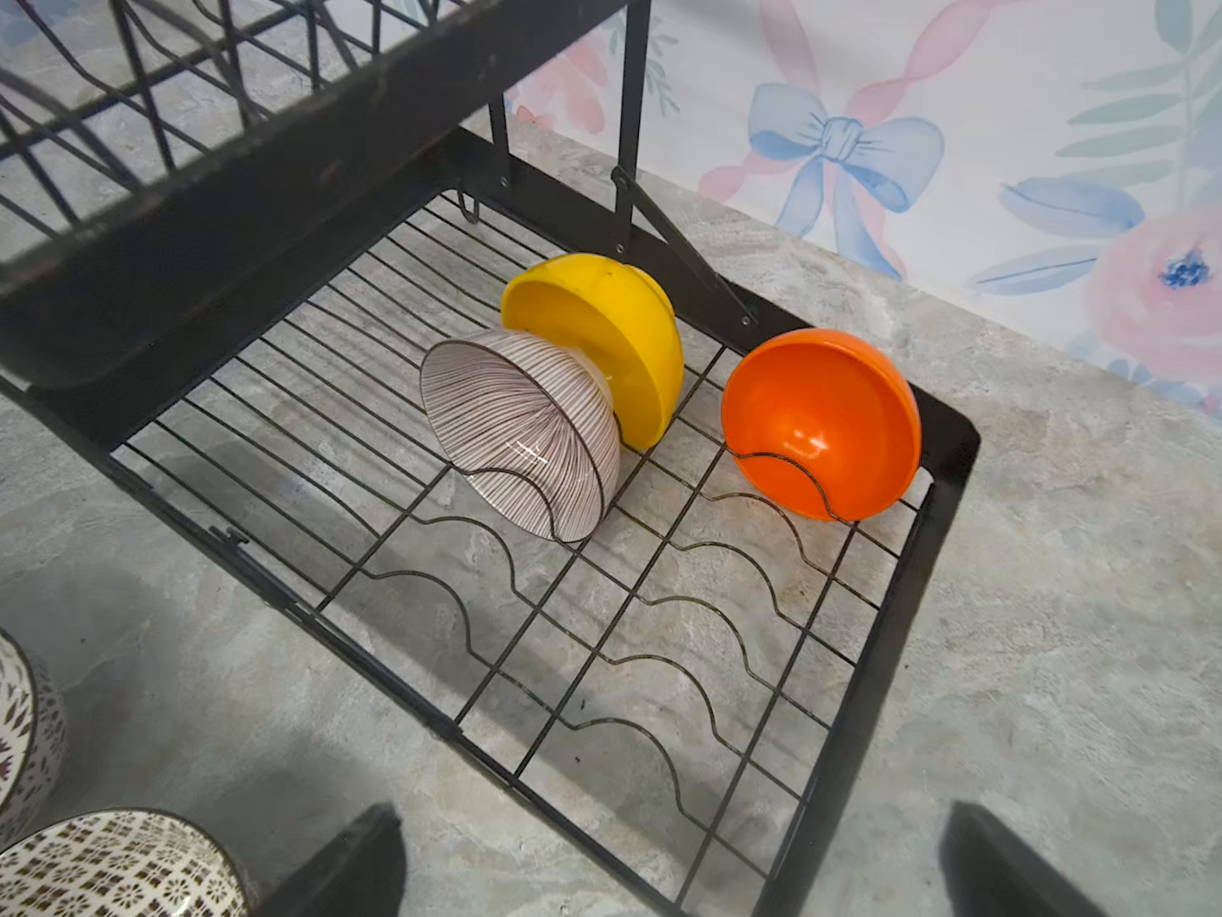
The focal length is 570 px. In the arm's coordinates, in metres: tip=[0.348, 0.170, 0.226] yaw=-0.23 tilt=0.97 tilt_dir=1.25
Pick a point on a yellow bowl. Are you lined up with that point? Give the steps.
Yellow bowl: pixel (601, 325)
Where the gripper would land if lowered vertically: (615, 839)
Error right in the image ~ -0.020 m
Error up in the image ~ 0.206 m
Image right, in the arm's axes = (cos(yaw), sin(yaw)) = (cos(-0.23), sin(-0.23)) = (0.974, -0.228)
Image up, in the arm's axes = (-sin(yaw), cos(yaw)) = (0.228, 0.974)
Move = error right * image right + error up * image up = -0.020 * (0.974, -0.228) + 0.206 * (0.228, 0.974) = (0.027, 0.205) m
New position = tip + move = (0.348, 0.170) + (0.027, 0.205) = (0.375, 0.375) m
Distance to move = sqrt(0.027**2 + 0.205**2) = 0.207 m
Lined up (within 0.02 m)? 0.207 >= 0.02, so no
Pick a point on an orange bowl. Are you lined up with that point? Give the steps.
Orange bowl: pixel (821, 423)
Where the gripper would land if lowered vertically: (615, 839)
Error right in the image ~ 0.108 m
Error up in the image ~ 0.199 m
Image right, in the arm's axes = (cos(yaw), sin(yaw)) = (cos(-0.23), sin(-0.23)) = (0.974, -0.228)
Image up, in the arm's axes = (-sin(yaw), cos(yaw)) = (0.228, 0.974)
Move = error right * image right + error up * image up = 0.108 * (0.974, -0.228) + 0.199 * (0.228, 0.974) = (0.151, 0.169) m
New position = tip + move = (0.348, 0.170) + (0.151, 0.169) = (0.499, 0.339) m
Distance to move = sqrt(0.151**2 + 0.169**2) = 0.227 m
Lined up (within 0.02 m)? 0.227 >= 0.02, so no
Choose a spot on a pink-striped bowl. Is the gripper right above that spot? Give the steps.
Pink-striped bowl: pixel (522, 431)
Where the gripper would land if lowered vertically: (615, 839)
Error right in the image ~ -0.064 m
Error up in the image ~ 0.194 m
Image right, in the arm's axes = (cos(yaw), sin(yaw)) = (cos(-0.23), sin(-0.23)) = (0.974, -0.228)
Image up, in the arm's axes = (-sin(yaw), cos(yaw)) = (0.228, 0.974)
Move = error right * image right + error up * image up = -0.064 * (0.974, -0.228) + 0.194 * (0.228, 0.974) = (-0.018, 0.204) m
New position = tip + move = (0.348, 0.170) + (-0.018, 0.204) = (0.330, 0.374) m
Distance to move = sqrt((-0.018)**2 + 0.204**2) = 0.205 m
Lined up (within 0.02 m)? 0.205 >= 0.02, so no
